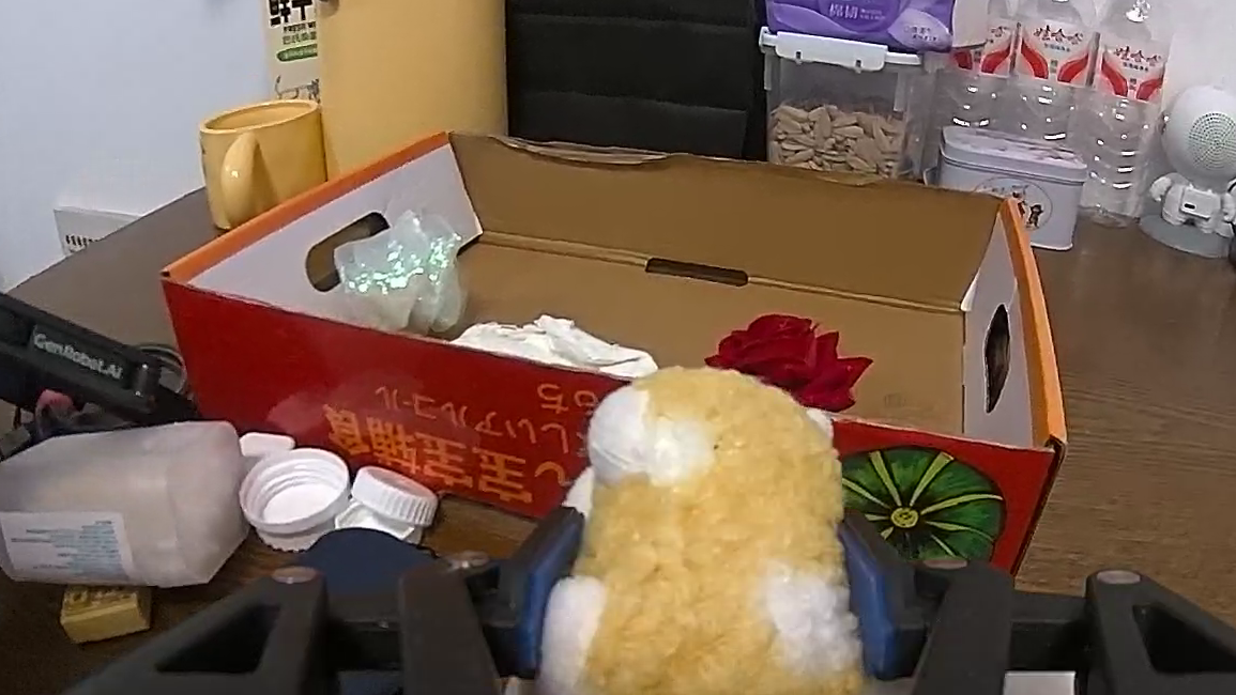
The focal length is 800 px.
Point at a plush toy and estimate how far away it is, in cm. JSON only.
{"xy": [702, 620], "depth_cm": 9.6}
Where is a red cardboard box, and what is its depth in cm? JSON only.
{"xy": [660, 253], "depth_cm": 45.3}
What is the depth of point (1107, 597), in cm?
8.1
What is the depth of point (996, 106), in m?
0.573
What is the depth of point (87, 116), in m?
0.918
